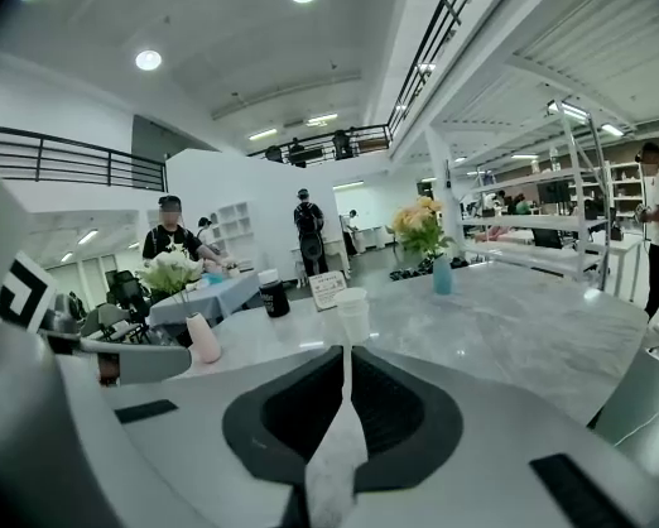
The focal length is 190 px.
Report the point-to-point distance between the point at (192,221) and the cup at (352,310). Measure in metres. Just the number.
4.57
Which sits closer to the camera, the point at (285,124) or the cup at (352,310), in this frame?
cup at (352,310)
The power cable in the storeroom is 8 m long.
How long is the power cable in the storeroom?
8 m
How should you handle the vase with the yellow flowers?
Grip it gently around its body and keep it upright so that it doesn't tip or spill.
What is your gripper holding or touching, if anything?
A thin, whitish strip-like object
Find the depth of the point at (386,291). Measure in metres. Just the number.
0.67
Guess how far the point at (351,217) is from the lens. Measure in metres. Just the number.
5.32
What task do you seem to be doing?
I seem to be picking up or placing items on a marble-patterned table.
